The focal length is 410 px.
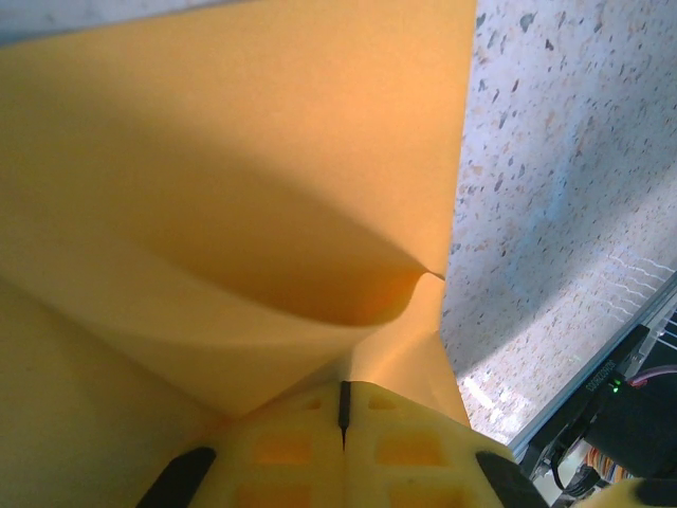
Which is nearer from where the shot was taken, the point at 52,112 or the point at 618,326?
the point at 52,112

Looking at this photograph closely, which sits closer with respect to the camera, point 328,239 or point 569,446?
point 328,239

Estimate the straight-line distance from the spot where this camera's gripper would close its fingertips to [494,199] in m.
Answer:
0.06

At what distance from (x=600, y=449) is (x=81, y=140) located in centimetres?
42.3

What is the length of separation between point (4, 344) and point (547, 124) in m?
0.11

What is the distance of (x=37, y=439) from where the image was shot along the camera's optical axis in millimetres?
53

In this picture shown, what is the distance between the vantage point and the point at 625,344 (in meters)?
0.37

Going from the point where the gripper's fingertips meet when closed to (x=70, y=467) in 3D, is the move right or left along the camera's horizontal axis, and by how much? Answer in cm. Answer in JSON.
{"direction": "left", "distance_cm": 4.0}

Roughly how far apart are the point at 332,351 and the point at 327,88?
52 mm

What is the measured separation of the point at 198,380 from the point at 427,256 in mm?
54

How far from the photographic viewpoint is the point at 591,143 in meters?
0.12

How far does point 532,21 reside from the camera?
0.08 m

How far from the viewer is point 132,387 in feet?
0.20

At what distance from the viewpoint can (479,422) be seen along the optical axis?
7.31 inches

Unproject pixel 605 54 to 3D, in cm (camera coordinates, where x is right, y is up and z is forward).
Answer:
(6.8, 5.1, 10.4)

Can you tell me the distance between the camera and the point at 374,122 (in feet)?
0.21

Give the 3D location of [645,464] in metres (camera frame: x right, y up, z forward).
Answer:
(0.232, -0.159, 0.308)

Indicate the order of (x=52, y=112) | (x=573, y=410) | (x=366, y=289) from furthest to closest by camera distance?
(x=573, y=410), (x=366, y=289), (x=52, y=112)

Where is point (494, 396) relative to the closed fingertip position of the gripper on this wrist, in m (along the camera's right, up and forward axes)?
(0.068, -0.029, 0.088)

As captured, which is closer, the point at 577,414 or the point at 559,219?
the point at 559,219

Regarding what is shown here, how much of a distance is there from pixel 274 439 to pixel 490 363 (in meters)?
0.11

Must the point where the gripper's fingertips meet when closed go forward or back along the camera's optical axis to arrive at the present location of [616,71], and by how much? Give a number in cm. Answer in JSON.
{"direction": "forward", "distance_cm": 1.9}

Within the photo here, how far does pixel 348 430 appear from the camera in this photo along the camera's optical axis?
67 millimetres

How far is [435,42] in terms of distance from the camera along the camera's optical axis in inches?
2.57

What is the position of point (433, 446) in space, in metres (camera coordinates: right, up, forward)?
(0.015, -0.031, 0.067)

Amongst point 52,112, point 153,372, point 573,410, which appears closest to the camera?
point 52,112
